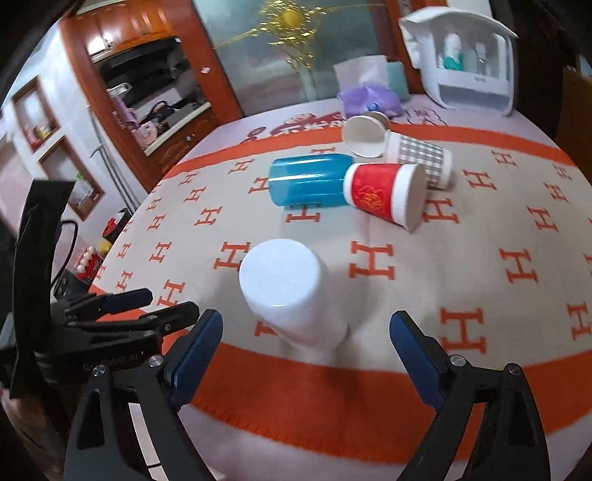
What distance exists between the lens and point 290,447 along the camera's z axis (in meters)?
0.135

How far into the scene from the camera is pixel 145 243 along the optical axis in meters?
0.383

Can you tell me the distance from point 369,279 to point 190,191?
0.431 meters

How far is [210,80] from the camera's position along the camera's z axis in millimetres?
619

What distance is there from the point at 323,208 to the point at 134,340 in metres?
0.256

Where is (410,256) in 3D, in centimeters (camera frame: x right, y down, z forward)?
(10.7, 0.3, 21.4)

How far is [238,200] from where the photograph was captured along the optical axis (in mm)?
361

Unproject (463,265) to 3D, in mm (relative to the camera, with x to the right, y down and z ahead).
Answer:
(159, 12, 190)

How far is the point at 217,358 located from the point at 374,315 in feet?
0.528

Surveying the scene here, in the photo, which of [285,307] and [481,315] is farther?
[481,315]

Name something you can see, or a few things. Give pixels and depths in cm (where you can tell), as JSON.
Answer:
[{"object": "white cabinet", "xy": [473, 63]}, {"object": "white paper cup", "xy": [364, 136], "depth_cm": 32.0}, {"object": "checked paper cup", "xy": [419, 157], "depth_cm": 22.8}, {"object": "purple tissue pack", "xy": [370, 98], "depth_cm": 40.7}, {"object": "blue cup", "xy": [310, 182], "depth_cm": 26.0}, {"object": "white plastic cup", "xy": [292, 292], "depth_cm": 12.2}]

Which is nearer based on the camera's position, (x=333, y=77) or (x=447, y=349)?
(x=447, y=349)

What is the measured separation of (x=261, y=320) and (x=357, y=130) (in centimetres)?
30.8

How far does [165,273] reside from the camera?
30.5 cm

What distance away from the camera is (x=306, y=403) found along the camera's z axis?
0.519 ft

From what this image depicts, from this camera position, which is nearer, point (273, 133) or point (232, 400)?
point (232, 400)

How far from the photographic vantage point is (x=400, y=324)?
0.352 ft

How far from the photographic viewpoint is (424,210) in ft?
0.802
